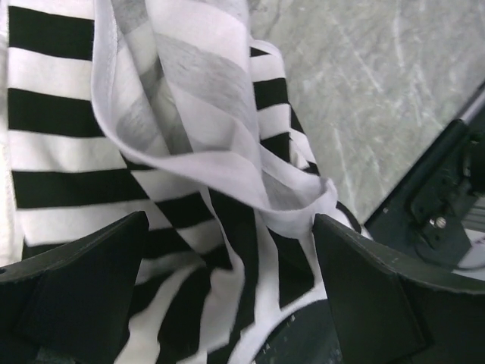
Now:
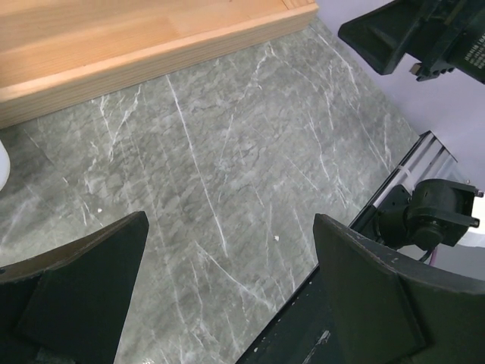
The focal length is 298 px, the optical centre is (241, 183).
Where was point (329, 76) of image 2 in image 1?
out of view
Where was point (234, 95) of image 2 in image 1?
out of view
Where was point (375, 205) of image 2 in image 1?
[465, 120]
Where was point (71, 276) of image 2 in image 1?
on the gripper
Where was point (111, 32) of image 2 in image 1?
out of view
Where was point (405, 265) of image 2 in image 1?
on the gripper
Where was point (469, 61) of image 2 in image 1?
moved
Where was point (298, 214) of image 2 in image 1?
[343, 140]
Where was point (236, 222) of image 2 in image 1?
hidden
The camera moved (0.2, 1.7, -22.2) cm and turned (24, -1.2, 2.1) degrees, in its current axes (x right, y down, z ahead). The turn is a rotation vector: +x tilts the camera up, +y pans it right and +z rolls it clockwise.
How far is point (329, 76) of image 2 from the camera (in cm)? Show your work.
Same point in image 1: out of view, so can't triangulate
Estimated depth ≈ 59.6 cm
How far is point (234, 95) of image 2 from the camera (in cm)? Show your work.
Same point in image 1: out of view, so can't triangulate
Estimated depth ≈ 49.6 cm
